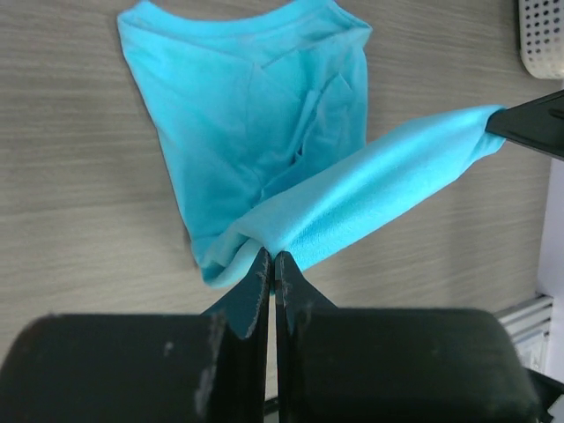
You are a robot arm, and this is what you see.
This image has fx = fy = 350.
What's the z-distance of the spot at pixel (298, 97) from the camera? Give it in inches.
13.1 inches
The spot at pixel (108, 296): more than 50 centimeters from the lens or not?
nope
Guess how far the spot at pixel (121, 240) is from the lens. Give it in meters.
0.281 meters
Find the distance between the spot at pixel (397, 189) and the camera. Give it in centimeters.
20.0 centimeters
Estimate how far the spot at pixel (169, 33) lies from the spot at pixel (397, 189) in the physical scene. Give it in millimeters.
214 millimeters
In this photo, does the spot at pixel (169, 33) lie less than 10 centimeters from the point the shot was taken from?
nope
